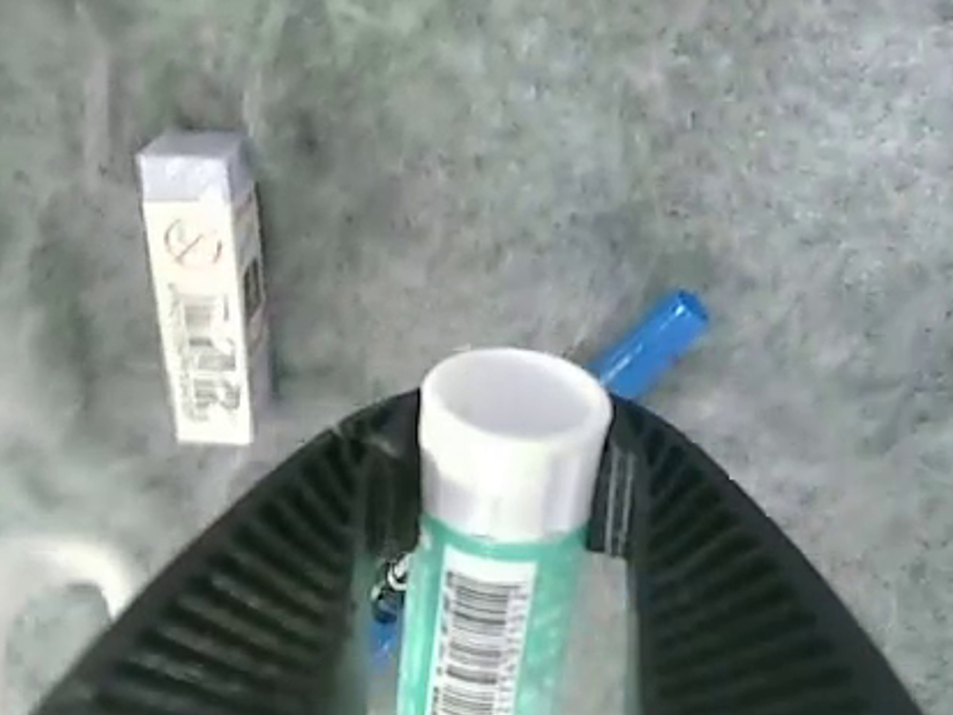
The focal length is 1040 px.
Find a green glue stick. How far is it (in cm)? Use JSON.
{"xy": [511, 430], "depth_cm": 11.5}
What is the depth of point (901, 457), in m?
0.214
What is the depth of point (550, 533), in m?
0.117
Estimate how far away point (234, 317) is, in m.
0.198
